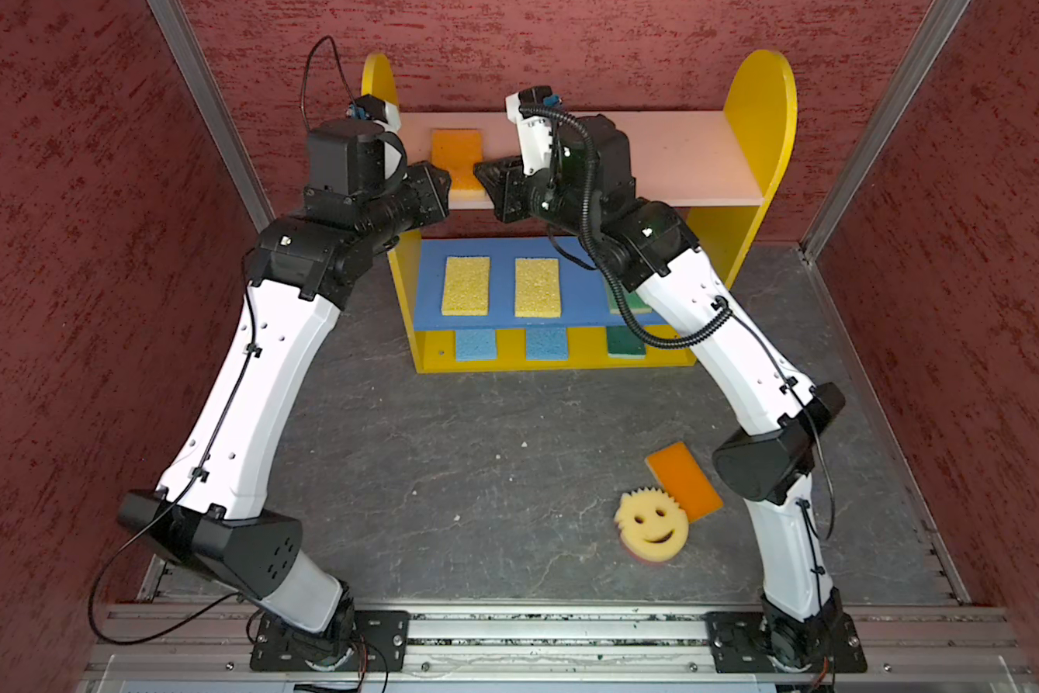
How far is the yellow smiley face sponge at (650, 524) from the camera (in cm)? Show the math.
True span ≈ 9.7 cm
Edge pixels: (627, 548), (674, 501)
Apparent span = √((674 − 627)² + (548 − 501)²) = 66 px
Focal length ≈ 560 px
Depth = focal length × true span / apparent span = 560 × 9.7 / 66 = 82.3 cm
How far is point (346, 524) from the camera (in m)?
0.852
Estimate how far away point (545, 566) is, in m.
0.819
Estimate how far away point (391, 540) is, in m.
0.841
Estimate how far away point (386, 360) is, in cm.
104.4
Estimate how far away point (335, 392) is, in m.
0.999
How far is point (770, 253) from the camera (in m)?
1.235
